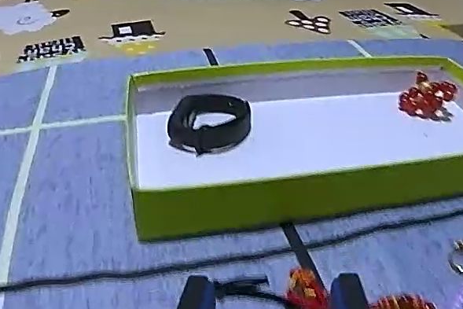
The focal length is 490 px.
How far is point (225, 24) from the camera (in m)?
0.777
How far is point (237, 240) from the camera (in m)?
0.253
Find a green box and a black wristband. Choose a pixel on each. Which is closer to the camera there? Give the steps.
Green box: at (239, 204), depth ≈ 25.0 cm
Black wristband: at (182, 136), depth ≈ 31.6 cm
Compare the depths: 25.0 < 31.6
Answer: green box
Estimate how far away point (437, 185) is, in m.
0.281
